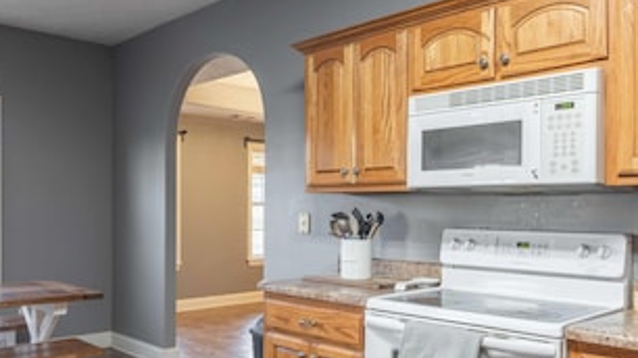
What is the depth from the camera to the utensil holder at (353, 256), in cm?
320.9
